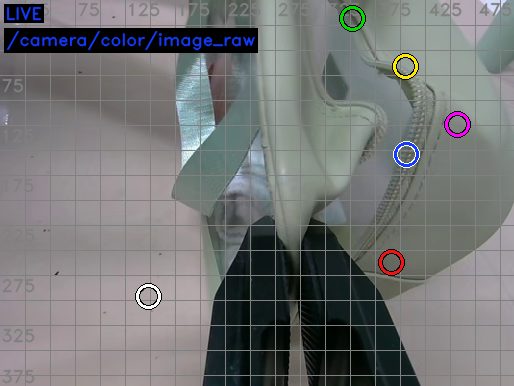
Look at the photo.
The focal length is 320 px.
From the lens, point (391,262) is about 4.4 inches away.
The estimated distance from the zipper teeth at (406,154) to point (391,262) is 1.8 inches.
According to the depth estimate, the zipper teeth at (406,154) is 3.3 inches from the camera.
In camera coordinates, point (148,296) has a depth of 7.2 inches.
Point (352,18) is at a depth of 4.1 inches.
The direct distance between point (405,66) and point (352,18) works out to 1.1 inches.
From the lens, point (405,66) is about 3.6 inches away.
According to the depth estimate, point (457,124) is 3.3 inches from the camera.
